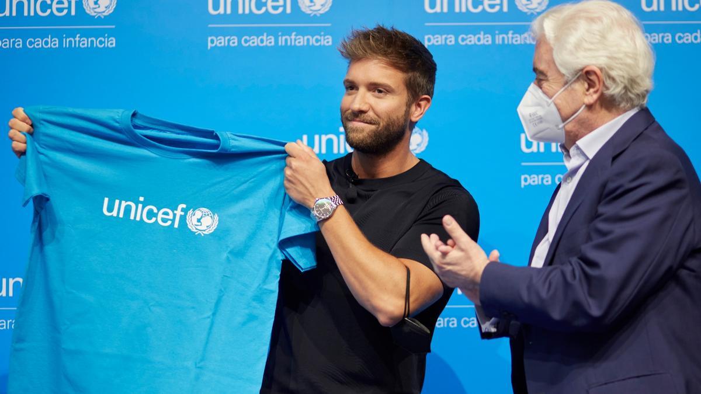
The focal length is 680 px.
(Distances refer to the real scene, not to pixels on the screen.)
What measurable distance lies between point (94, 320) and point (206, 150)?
1.67 ft

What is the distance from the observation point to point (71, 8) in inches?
102

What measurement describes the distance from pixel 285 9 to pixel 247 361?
4.67 ft

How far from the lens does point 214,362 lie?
1.69 metres

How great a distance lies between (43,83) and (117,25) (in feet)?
1.18

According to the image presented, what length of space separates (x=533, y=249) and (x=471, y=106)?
1116mm

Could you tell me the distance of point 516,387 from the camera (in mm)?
1526

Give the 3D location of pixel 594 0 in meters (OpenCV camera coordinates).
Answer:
(0.52, -0.42, 1.44)

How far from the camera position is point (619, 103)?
1377 mm

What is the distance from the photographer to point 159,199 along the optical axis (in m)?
1.75

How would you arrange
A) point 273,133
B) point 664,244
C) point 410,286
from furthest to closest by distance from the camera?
point 273,133 > point 410,286 > point 664,244

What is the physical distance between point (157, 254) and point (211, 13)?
3.92ft

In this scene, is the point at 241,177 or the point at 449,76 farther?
the point at 449,76

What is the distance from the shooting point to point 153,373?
1.67 meters

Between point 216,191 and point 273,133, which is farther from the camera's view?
point 273,133

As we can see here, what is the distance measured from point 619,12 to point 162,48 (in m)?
1.74

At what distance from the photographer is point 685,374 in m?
1.24

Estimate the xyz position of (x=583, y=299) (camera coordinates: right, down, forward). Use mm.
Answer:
(415, 183, 1208)

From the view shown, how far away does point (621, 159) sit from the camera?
1286 mm

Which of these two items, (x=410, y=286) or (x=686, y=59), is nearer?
(x=410, y=286)

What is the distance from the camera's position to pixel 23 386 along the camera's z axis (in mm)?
1709

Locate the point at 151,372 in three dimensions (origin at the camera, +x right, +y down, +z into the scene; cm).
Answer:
(-49, 43, 167)

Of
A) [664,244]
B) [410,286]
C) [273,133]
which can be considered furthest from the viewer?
[273,133]
